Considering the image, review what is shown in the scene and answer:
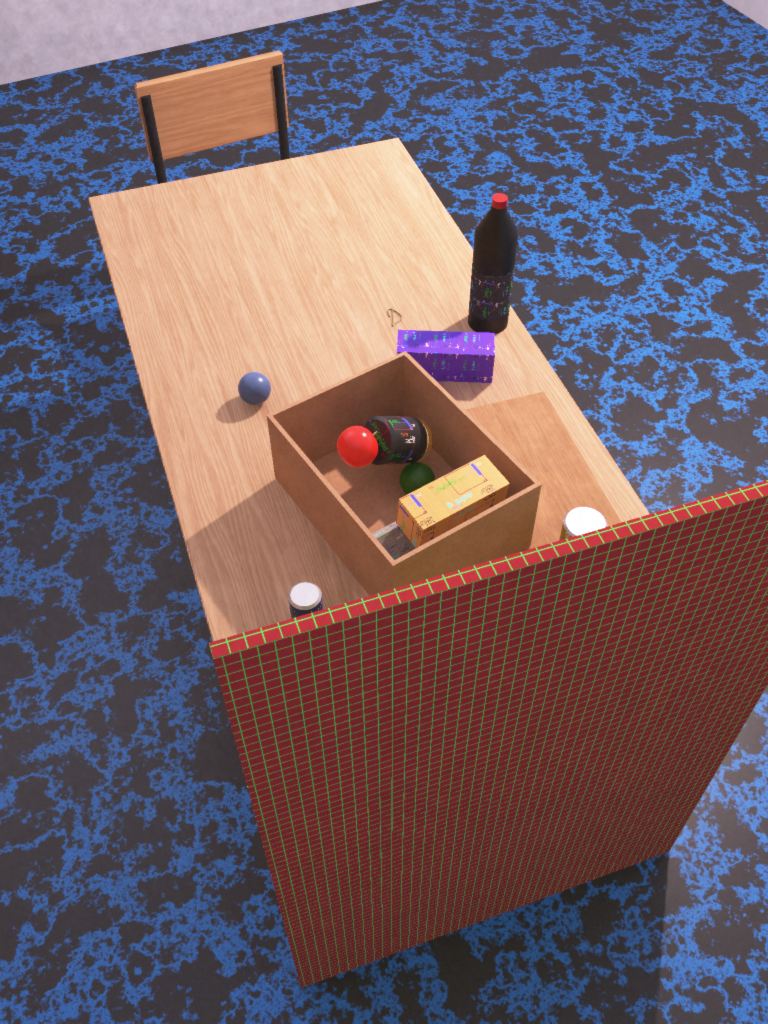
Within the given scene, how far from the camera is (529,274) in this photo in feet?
11.456

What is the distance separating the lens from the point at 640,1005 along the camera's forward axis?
2.004 metres

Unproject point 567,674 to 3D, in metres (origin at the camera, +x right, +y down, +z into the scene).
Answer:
(0.246, 0.218, 1.338)

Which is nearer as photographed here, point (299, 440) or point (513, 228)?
point (299, 440)

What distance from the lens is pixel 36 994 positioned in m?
2.022

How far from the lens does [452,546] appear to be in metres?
1.627

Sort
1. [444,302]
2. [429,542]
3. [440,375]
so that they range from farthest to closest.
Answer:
1. [444,302]
2. [440,375]
3. [429,542]

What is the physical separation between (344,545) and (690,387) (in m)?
1.802

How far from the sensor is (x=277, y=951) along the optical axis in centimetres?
207.3

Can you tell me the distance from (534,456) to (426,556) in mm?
439

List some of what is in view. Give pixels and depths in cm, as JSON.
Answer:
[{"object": "box", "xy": [450, 501], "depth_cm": 164.7}, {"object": "jar", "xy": [399, 439], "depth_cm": 176.5}]

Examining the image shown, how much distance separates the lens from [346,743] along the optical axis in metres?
1.269

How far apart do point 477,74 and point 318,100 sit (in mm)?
724

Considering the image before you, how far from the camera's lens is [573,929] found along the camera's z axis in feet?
6.881

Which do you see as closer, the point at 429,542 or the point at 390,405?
the point at 429,542

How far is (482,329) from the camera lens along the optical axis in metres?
2.152

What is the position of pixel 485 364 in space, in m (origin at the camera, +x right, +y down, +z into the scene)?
(0.206, -0.300, 2.026)

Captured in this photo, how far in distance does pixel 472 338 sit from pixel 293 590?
0.740 meters
